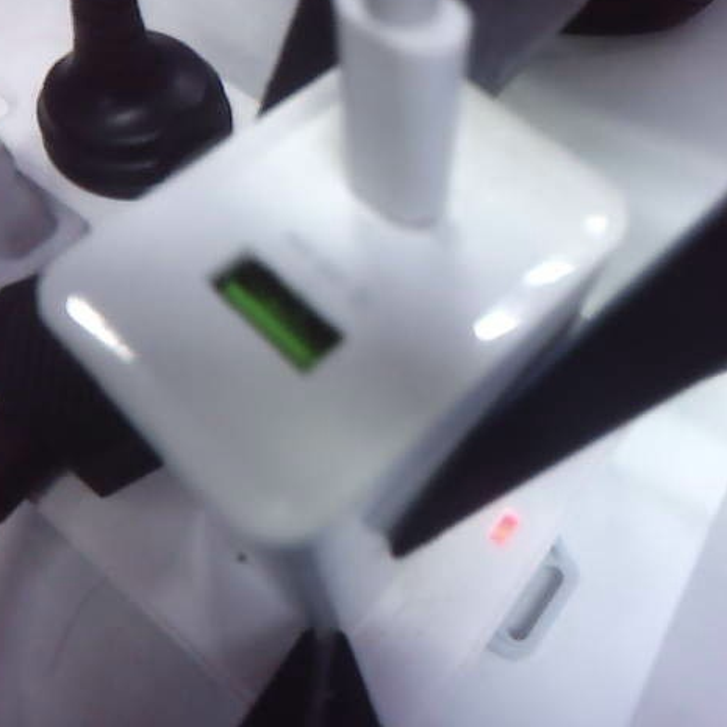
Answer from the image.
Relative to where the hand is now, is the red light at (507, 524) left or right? Right
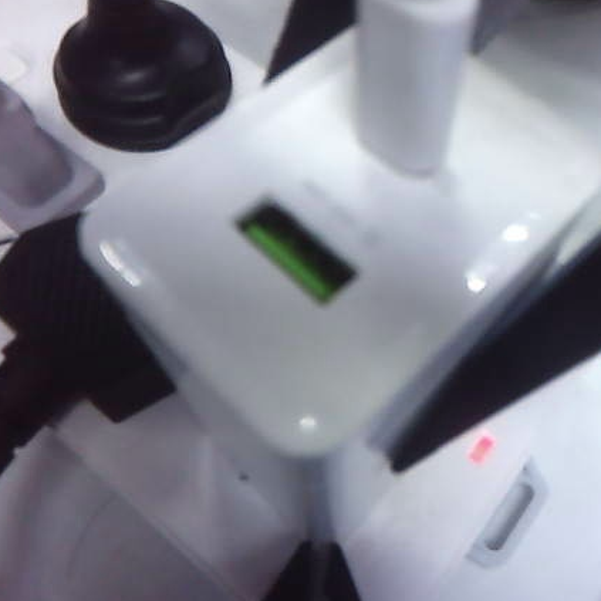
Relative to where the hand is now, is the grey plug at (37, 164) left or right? Left
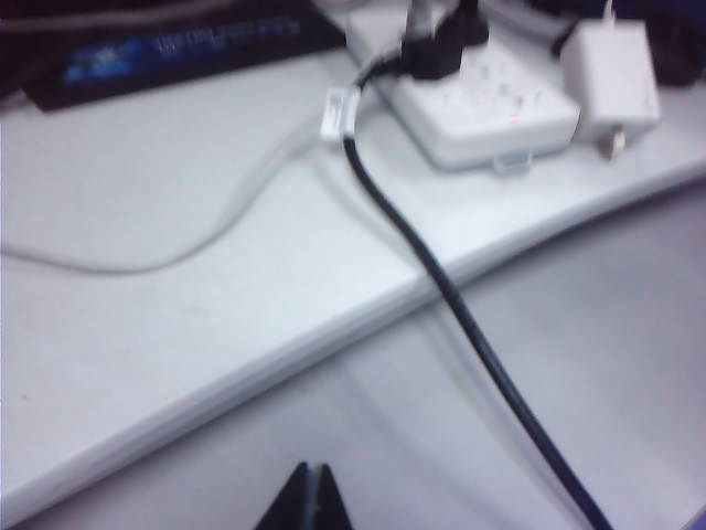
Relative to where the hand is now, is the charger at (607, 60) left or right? Right
